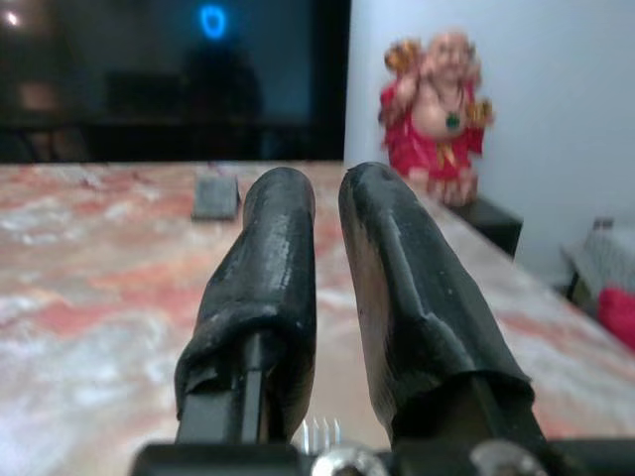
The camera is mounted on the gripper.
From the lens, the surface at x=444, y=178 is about 41.4 in away.
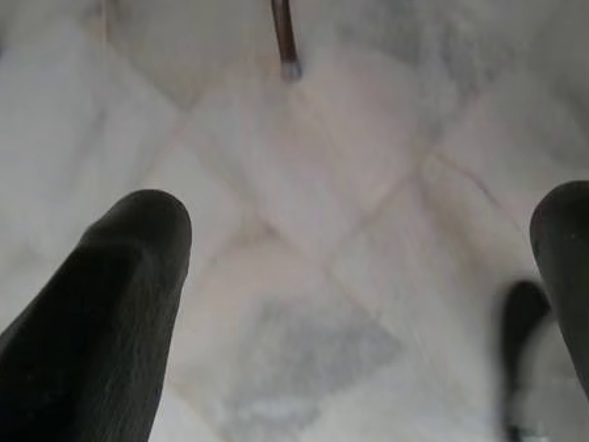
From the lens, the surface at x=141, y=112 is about 27.9 in away.
